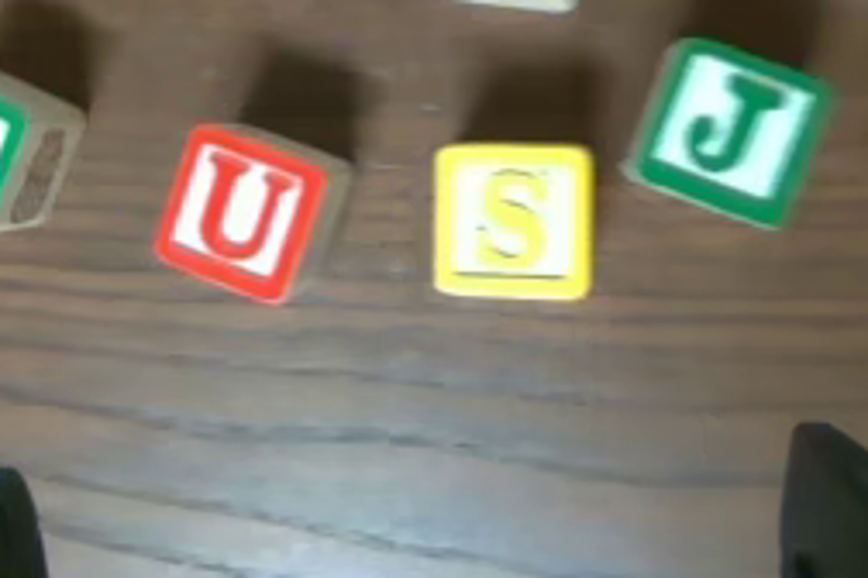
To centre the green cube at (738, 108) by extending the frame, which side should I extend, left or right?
right
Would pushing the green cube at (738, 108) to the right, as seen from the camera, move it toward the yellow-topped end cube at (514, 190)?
no
